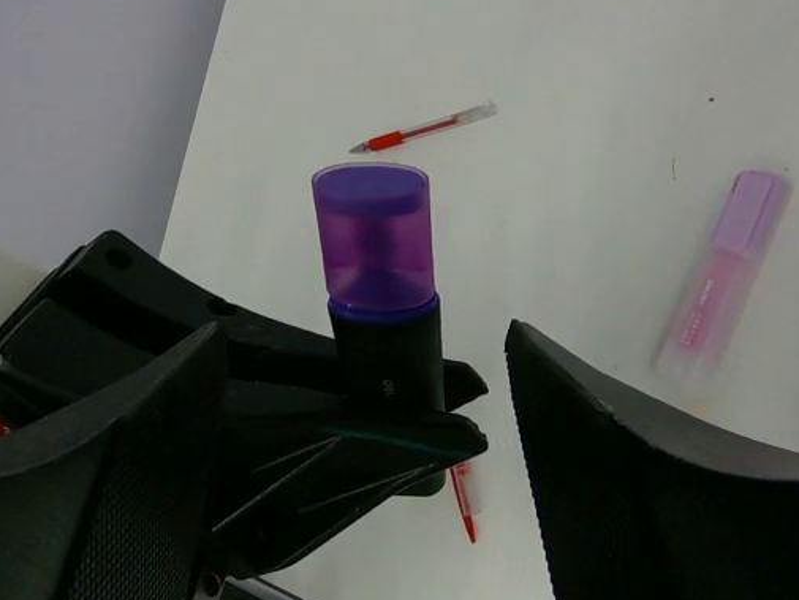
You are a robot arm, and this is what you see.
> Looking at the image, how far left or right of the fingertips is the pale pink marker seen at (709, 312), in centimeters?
17.3 to the right
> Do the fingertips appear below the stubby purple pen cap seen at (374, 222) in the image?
Yep
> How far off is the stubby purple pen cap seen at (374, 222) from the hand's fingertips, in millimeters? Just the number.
32
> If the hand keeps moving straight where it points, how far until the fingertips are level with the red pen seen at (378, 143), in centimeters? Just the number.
31.7
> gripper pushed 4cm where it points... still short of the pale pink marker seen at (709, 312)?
Yep
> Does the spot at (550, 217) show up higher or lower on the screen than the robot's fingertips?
Higher
